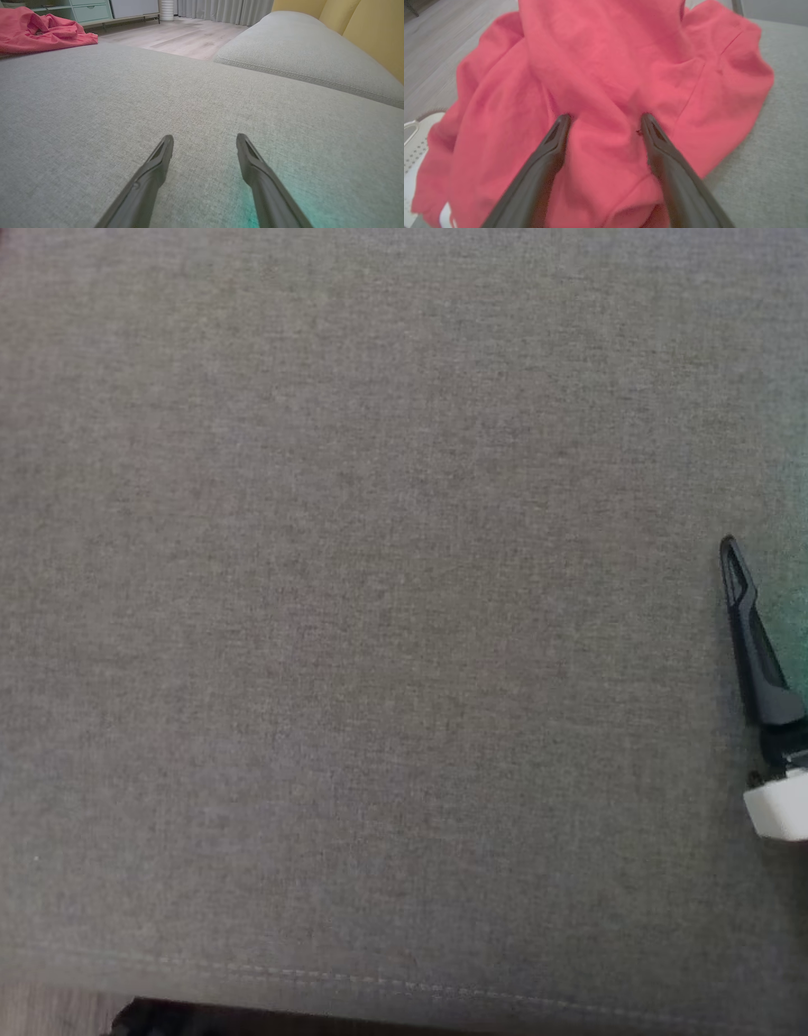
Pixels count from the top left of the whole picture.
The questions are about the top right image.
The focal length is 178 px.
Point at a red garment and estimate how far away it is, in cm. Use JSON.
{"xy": [605, 57], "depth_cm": 11.4}
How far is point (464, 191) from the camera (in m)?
0.095
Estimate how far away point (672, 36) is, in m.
0.130
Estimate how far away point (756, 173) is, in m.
0.115
